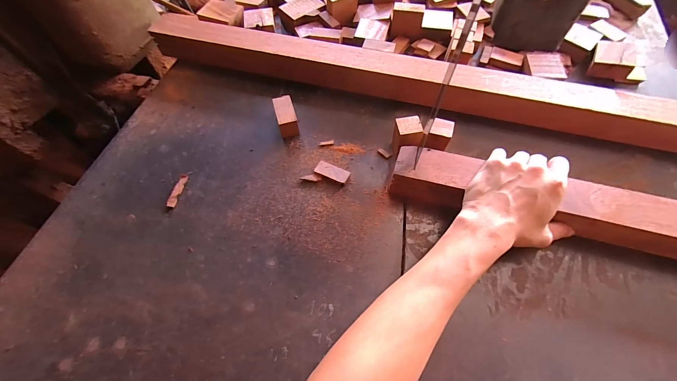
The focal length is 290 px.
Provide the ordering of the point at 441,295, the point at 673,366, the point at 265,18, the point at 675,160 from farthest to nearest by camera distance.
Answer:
1. the point at 265,18
2. the point at 675,160
3. the point at 673,366
4. the point at 441,295

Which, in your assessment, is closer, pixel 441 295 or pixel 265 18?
pixel 441 295

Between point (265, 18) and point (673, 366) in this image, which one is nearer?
point (673, 366)

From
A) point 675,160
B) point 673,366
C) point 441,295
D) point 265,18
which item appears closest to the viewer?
point 441,295

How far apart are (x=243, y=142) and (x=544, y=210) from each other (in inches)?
15.60

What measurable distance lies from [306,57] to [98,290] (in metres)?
0.418

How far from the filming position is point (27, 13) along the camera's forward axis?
0.486 meters

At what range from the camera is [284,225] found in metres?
0.378

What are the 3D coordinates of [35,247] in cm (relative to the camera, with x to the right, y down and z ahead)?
(-38.3, 7.3, 36.5)

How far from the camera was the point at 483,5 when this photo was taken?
21.12 inches

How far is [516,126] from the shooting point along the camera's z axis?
17.58 inches

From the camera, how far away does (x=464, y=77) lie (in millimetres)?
432

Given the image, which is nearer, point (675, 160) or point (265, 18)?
point (675, 160)

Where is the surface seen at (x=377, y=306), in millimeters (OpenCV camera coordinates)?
(36, 107, 269)

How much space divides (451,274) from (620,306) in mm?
220

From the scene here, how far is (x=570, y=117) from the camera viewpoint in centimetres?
41.1

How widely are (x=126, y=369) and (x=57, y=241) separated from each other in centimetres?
19.5

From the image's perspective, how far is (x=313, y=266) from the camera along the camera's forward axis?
351mm

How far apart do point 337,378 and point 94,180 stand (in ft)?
1.396

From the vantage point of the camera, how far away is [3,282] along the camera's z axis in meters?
0.344

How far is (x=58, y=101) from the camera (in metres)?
0.557

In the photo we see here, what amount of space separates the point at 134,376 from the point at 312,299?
196 millimetres

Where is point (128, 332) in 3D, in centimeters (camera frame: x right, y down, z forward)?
(-23.2, 15.7, 31.9)
